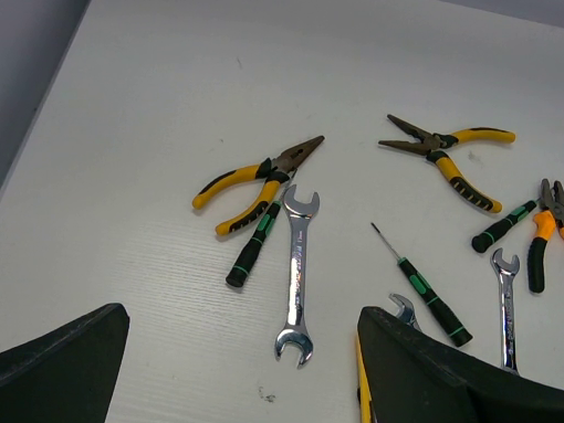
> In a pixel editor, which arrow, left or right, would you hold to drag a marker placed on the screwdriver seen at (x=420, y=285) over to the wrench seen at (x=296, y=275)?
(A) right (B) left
B
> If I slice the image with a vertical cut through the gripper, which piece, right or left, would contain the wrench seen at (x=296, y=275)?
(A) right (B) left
A
